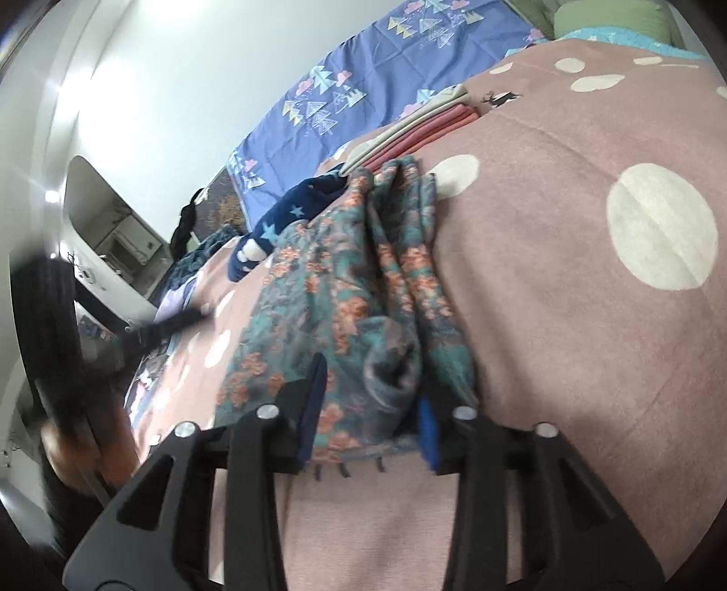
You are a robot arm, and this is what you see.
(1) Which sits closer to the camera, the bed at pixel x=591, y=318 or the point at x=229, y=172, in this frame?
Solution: The bed at pixel x=591, y=318
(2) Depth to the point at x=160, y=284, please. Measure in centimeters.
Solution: About 280.1 cm
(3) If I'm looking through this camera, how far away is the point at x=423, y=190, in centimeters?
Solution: About 21.0 cm
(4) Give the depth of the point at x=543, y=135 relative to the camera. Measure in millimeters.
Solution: About 161 mm
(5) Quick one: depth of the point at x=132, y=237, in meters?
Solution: About 3.179 m
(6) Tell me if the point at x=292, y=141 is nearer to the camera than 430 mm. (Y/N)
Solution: N
